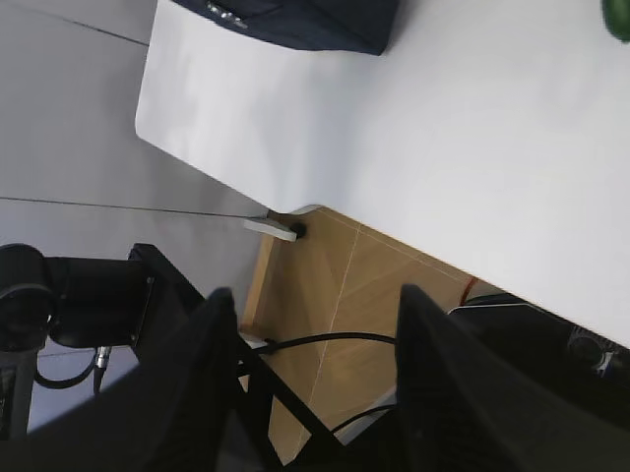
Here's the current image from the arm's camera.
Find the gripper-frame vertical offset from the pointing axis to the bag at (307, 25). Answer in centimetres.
up 6 cm
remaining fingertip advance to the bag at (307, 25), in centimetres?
approximately 27 cm
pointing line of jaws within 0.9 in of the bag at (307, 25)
nope
